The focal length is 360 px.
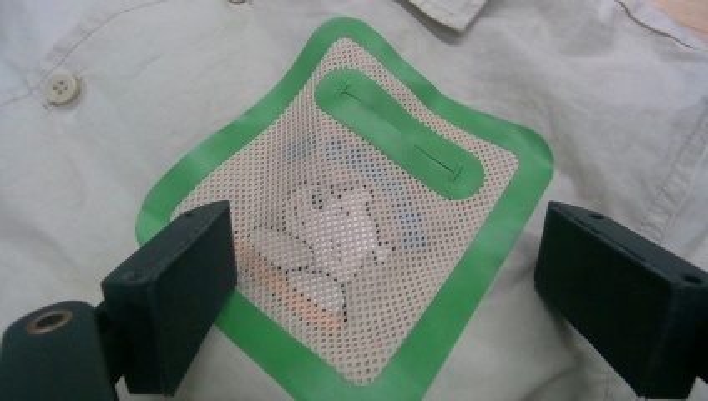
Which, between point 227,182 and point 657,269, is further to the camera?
point 227,182

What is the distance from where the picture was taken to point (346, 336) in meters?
0.094

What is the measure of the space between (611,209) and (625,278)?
51 millimetres

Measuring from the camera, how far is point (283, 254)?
10.3cm

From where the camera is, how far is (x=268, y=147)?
0.415 feet

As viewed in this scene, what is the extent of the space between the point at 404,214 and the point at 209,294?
5.8 centimetres

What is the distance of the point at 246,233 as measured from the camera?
107 mm

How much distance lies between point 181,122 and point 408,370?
112mm

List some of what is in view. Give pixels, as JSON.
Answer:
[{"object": "green-edged mesh pocket", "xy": [349, 208]}]

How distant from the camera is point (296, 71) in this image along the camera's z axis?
148 millimetres

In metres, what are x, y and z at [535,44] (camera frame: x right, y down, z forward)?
(0.076, -0.065, 0.150)

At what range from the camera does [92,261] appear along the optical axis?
0.106 m

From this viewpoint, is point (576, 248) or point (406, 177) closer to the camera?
point (576, 248)

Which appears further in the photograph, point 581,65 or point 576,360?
point 581,65

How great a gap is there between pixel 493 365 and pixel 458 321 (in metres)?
0.013

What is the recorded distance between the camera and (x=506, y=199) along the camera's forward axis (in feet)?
0.371

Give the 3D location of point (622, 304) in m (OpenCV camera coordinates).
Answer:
(0.053, 0.021, 0.071)

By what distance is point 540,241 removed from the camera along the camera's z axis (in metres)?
0.102
